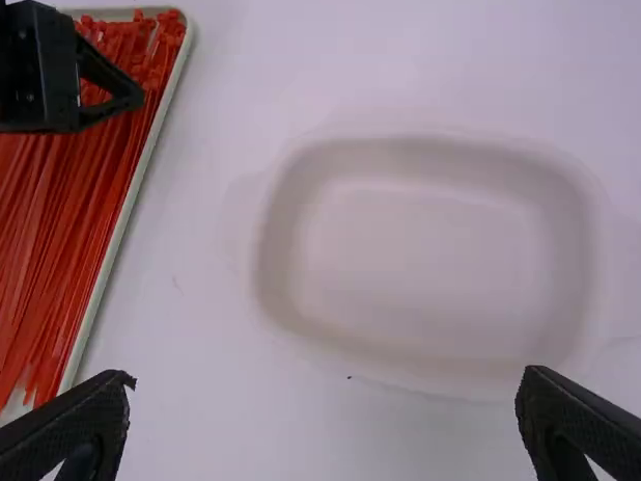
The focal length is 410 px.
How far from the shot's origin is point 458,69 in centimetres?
29.7

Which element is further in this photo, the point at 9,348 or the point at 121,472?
the point at 9,348

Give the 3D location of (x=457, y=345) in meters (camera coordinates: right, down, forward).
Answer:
(0.081, 0.062, 0.238)

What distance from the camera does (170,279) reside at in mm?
299

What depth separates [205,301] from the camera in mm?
287

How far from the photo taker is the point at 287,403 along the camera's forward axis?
25.4 cm

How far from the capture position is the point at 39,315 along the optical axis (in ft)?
0.992

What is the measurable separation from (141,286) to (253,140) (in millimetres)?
139

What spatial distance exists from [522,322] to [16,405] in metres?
0.349

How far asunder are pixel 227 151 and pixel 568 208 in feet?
0.784

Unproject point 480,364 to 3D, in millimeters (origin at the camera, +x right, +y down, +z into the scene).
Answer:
(91, 70, 228)

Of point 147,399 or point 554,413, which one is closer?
point 554,413

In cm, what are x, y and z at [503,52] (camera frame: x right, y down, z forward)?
(13.3, -13.6, 29.3)

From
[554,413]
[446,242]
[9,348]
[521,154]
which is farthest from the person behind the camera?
[9,348]

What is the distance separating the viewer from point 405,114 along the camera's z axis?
296 millimetres

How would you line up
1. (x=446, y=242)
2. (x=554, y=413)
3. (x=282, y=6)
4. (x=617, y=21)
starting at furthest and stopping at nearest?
(x=282, y=6) > (x=617, y=21) > (x=446, y=242) > (x=554, y=413)

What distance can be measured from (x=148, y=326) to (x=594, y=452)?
0.925 feet

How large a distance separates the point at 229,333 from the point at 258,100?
185 mm

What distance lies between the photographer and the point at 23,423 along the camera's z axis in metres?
0.068

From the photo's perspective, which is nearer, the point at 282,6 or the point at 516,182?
the point at 516,182

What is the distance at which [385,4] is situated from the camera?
0.330m

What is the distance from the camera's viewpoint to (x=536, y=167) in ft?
0.755

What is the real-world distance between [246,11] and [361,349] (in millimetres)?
309
